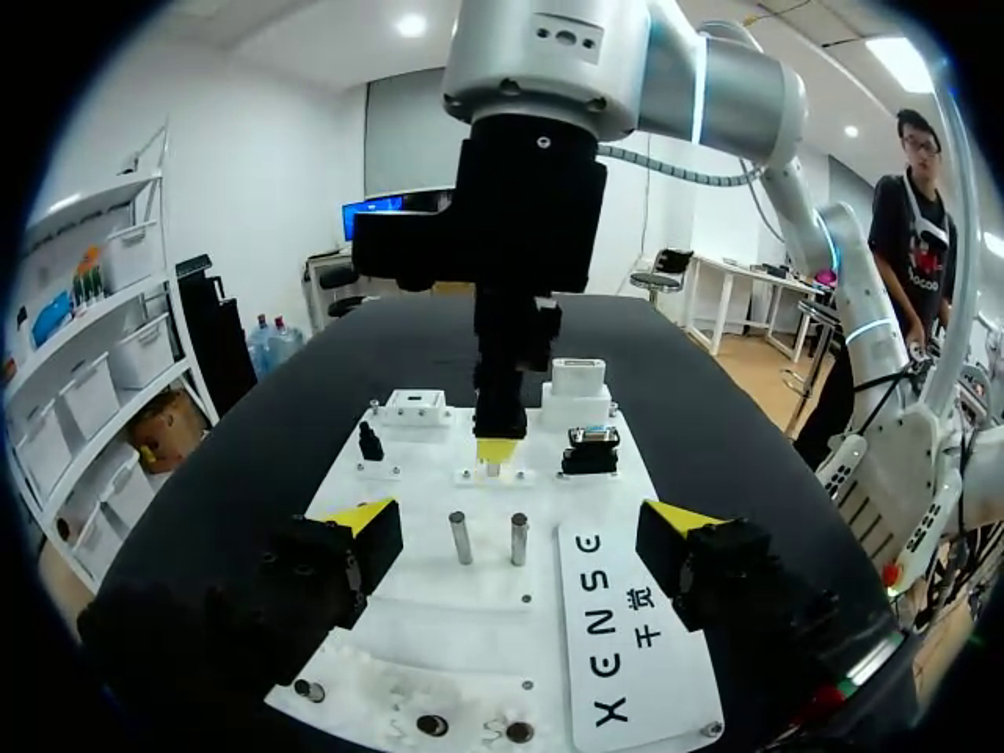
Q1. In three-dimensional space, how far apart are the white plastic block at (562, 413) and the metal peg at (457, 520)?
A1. It's about 0.155 m.

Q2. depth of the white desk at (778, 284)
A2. The camera is 1.973 m from the white desk at (778, 284).

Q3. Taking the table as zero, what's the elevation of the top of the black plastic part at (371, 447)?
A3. Its top is 0.043 m up.

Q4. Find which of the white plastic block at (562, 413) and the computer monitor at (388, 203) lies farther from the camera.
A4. The computer monitor, it's more distant.

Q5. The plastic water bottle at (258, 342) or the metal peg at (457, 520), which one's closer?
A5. The metal peg is closer.

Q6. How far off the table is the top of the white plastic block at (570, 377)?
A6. Its top is 0.063 m up.

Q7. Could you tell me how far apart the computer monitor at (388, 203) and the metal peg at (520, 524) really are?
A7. Approximately 2.985 m.

